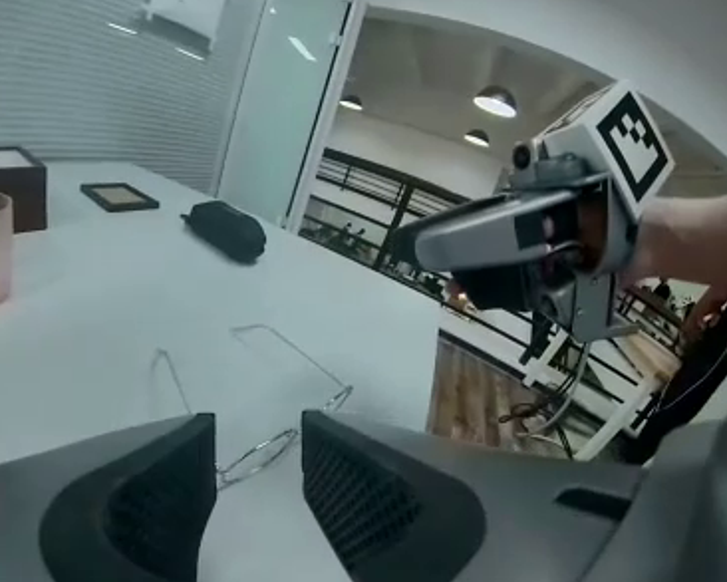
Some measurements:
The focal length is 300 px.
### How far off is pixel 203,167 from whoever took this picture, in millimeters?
About 1130 mm from the camera.

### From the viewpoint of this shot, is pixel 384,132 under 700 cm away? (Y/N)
Y

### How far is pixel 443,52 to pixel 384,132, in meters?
About 1.369 m, straight-line.

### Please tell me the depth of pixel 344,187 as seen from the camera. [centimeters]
Depth: 261.8 cm.

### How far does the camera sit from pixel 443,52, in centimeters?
Roughly 322.9 cm from the viewpoint.

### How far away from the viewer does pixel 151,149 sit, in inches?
It's 32.2 in away.

